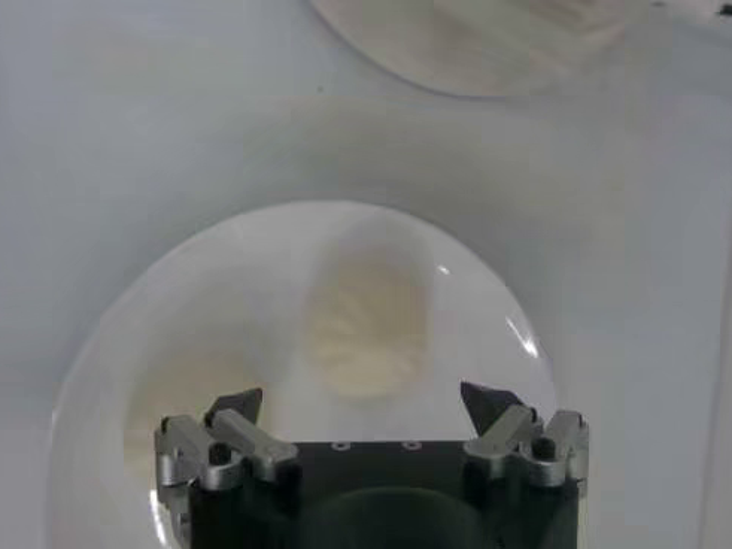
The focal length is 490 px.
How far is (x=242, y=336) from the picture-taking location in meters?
0.288

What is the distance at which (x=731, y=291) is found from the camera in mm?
425

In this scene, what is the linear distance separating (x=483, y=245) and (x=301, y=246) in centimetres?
13.7

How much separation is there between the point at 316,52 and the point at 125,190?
14.9cm

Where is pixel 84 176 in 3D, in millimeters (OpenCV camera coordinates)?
(-160, -55, 271)

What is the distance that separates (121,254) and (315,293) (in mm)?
115

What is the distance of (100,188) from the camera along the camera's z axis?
274 millimetres

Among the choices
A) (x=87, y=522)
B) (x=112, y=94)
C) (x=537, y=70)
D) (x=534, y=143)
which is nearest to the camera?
(x=87, y=522)

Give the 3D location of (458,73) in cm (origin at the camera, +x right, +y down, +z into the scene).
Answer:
(6.0, -13.2, 32.8)

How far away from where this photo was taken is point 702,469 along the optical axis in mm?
412

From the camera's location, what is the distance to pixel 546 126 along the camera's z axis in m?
0.376

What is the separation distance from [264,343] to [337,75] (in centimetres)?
18.0

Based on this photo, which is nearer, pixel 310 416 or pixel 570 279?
pixel 310 416

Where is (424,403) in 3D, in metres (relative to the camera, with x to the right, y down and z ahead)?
(0.038, 0.086, 0.327)

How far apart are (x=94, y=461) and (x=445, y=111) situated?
309mm

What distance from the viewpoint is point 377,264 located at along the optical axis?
0.310 m

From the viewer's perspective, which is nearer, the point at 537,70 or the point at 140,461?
the point at 140,461

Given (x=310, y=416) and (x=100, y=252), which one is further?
(x=310, y=416)

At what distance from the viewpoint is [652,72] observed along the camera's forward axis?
0.412 metres

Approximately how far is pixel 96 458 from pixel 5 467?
5.0cm

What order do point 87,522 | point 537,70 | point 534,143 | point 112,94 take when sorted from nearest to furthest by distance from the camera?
point 87,522 < point 112,94 < point 537,70 < point 534,143

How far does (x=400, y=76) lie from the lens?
33.9 cm

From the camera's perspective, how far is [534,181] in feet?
1.216
